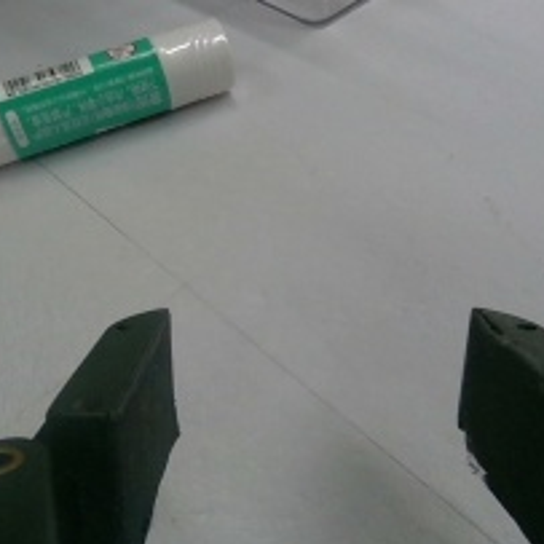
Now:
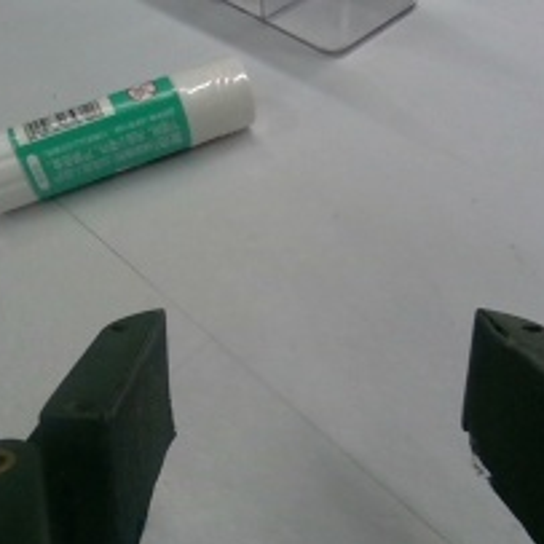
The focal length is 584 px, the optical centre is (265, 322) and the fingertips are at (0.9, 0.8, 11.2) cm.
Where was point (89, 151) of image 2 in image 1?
[68, 108]
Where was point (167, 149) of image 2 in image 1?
[147, 110]
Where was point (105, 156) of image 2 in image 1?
[84, 115]
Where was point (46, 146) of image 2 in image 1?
[25, 102]
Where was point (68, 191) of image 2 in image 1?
[48, 151]
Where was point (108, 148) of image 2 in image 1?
[87, 106]
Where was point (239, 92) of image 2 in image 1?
[218, 54]
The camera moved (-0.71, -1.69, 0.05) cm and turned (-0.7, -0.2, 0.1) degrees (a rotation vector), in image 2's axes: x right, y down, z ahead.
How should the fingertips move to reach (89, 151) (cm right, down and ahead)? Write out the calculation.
In image 1: (68, 108)
Lens distortion: small
Corrected for the turn = (68, 108) rotated by (0.7, 0.2, -0.1) degrees = (69, 100)
Disparity in y = 100 - 151 = -51 px
Pixels from centre = 100 - 322 = -222 px
Depth = (focal length × move down - pixels from centre × move ahead) / disparity = (584 × (-1.69) - (-222) × 0.05) / (-51) = (-986.96 - (-11.1)) / (-51) = -975.86 / (-51) = 19.1 cm
Right of the camera = (x - centre x) × depth / focal length = (89 - 265) × 19.1 / 584 = -5.8 cm
Down from the camera = (y - centre y) × depth / focal length = (151 - 322) × 19.1 / 584 = -5.6 cm
Offset = (right, down, depth) - fingertips = (-5.8, -5.6, 19.1) - (0.9, 0.8, 11.2) = (-6.7, -6.4, 7.9) cm
If I closed now, would that point be between the fingertips? no
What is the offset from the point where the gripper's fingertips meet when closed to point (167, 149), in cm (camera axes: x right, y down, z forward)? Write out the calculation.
In image 1: (147, 110)
Lens distortion: small
Corrected for the turn = (147, 110) rotated by (0.7, 0.2, -0.1) degrees = (148, 102)
Disparity in y = 102 - 149 = -47 px
Pixels from centre = 102 - 322 = -220 px
Depth = (focal length × move down - pixels from centre × move ahead) / disparity = (584 × (-1.69) - (-220) × 0.05) / (-47) = (-986.96 - (-11)) / (-47) = -975.96 / (-47) = 20.8 cm
Right of the camera = (x - centre x) × depth / focal length = (167 - 265) × 20.8 / 584 = -3.5 cm
Down from the camera = (y - centre y) × depth / focal length = (149 - 322) × 20.8 / 584 = -6.2 cm
Offset = (right, down, depth) - fingertips = (-3.5, -6.2, 20.8) - (0.9, 0.8, 11.2) = (-4.4, -7.0, 9.6) cm
If I closed now, would that point be between the fingertips? no
